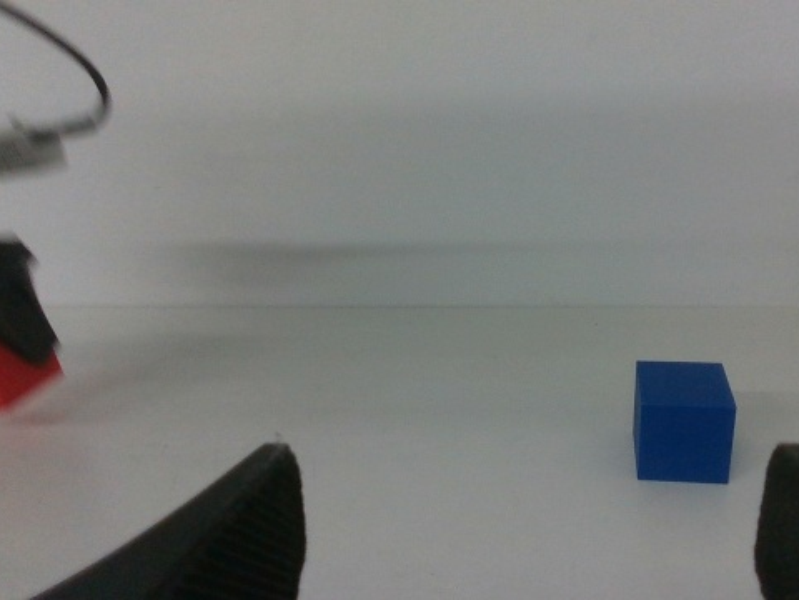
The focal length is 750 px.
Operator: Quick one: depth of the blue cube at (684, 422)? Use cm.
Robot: 41.0 cm.
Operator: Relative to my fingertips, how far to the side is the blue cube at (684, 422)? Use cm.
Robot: 10.0 cm right.
